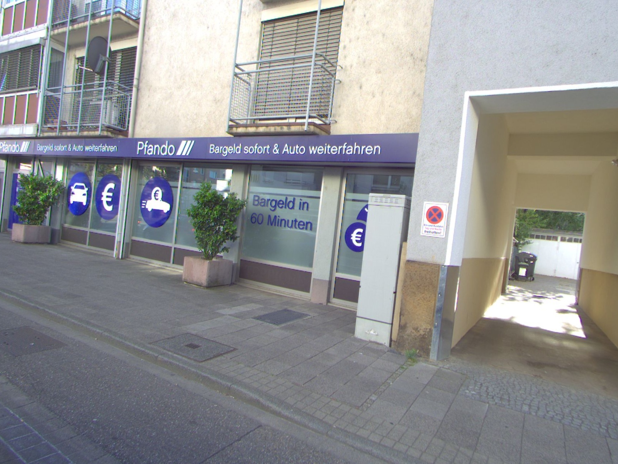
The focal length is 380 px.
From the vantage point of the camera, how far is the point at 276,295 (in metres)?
7.36

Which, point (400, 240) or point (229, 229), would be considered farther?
point (229, 229)

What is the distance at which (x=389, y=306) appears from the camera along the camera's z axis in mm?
4814

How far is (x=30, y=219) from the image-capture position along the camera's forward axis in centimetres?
1132

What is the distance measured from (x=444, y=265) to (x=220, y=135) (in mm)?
5864

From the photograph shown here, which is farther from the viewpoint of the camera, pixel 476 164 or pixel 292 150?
pixel 292 150

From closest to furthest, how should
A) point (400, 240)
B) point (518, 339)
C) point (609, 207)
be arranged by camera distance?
point (400, 240), point (518, 339), point (609, 207)

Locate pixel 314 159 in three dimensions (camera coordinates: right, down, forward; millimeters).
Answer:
(111, -1185, 6564)

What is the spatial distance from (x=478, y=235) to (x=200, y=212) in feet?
16.2

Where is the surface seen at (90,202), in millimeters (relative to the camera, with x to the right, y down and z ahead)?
(-6018, -773, 11027)

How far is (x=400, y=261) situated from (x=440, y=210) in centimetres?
81

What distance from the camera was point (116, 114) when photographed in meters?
10.1

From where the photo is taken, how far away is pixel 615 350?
19.8 ft

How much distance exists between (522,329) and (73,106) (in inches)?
515

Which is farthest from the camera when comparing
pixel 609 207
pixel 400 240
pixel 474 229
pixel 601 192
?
pixel 601 192

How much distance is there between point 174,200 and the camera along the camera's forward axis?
920 cm

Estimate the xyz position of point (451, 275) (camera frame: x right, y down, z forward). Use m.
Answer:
(1.72, 0.50, 4.48)

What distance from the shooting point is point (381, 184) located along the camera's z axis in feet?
28.9

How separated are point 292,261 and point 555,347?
185 inches

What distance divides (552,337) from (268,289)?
535 cm

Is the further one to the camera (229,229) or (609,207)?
(609,207)

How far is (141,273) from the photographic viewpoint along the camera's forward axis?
27.2ft

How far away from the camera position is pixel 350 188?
7160 millimetres
